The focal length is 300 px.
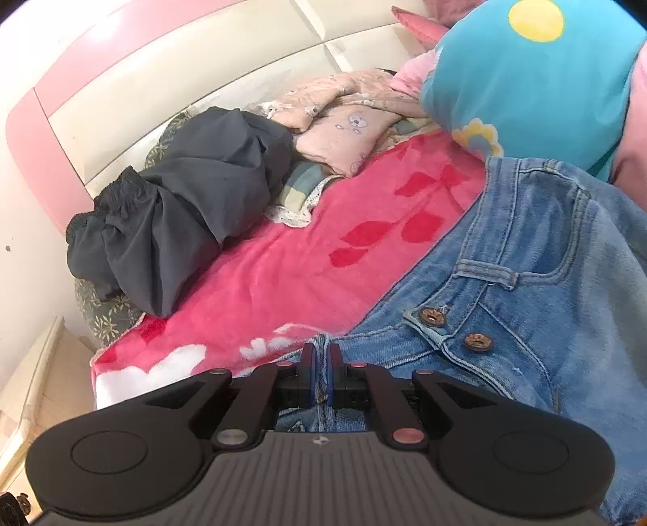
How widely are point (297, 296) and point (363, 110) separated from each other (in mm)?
324

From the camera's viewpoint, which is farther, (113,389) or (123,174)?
(123,174)

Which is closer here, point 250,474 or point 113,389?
point 250,474

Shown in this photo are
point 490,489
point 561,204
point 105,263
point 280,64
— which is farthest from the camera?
point 280,64

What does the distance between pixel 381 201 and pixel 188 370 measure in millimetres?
282

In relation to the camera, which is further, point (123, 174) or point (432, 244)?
point (123, 174)

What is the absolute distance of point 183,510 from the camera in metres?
0.03

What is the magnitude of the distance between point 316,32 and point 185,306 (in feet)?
2.26

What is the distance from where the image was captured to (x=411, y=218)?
0.984 feet

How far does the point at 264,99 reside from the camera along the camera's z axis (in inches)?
22.36

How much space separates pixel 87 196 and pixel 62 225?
91 millimetres

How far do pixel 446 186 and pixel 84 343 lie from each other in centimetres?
82.7

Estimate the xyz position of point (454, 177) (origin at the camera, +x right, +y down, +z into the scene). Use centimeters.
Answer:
(15.0, -11.3, 30.3)

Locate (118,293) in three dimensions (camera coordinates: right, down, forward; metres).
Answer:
(-0.282, 0.021, 0.357)

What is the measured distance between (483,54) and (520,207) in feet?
0.54

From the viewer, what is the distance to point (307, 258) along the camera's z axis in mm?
326

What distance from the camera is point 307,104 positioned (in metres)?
0.40

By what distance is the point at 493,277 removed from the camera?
0.18 meters

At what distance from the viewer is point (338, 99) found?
43.6 centimetres

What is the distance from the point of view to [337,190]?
39.3 cm

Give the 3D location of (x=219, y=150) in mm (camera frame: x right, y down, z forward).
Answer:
(-139, -176, 375)

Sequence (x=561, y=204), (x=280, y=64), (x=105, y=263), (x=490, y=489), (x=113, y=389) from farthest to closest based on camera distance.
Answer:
1. (x=280, y=64)
2. (x=105, y=263)
3. (x=113, y=389)
4. (x=561, y=204)
5. (x=490, y=489)

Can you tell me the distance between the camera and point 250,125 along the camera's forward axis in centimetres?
38.8
